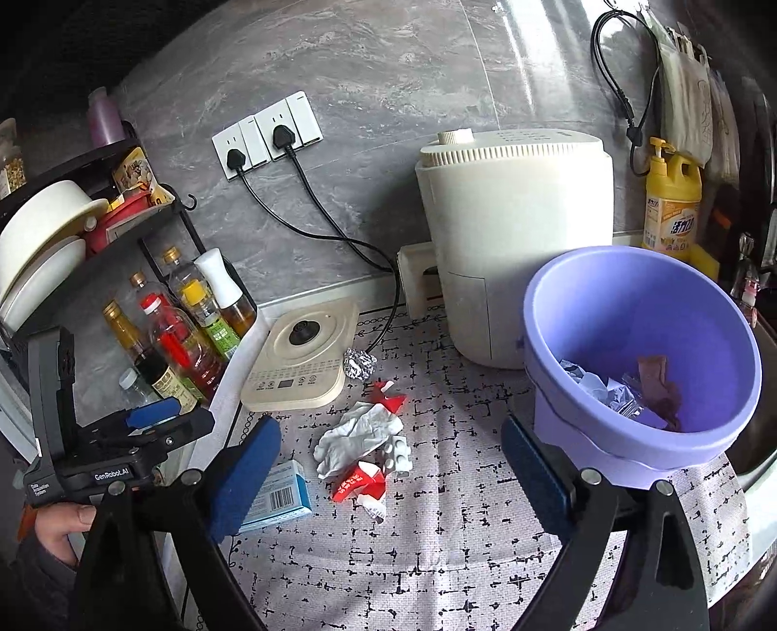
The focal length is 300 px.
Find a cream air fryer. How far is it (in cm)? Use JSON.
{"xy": [515, 233], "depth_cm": 22.7}
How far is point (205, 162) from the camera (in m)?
0.380
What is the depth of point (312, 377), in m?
0.395
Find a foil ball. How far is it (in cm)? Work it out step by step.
Position in the image: (358, 364)
Edges: (343, 362), (375, 368)
Span in pixels = √((375 − 343)² + (368 − 362)²) = 33 px
Physical span ≈ 4.2 cm
Depth = focal length × physical span ÷ span in pixels = 300 × 4.2 ÷ 33 = 38.2 cm
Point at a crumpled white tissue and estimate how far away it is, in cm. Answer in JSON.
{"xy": [357, 430], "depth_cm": 32.8}
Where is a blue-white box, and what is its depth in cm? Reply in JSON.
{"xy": [279, 495], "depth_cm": 27.2}
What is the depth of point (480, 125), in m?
0.347
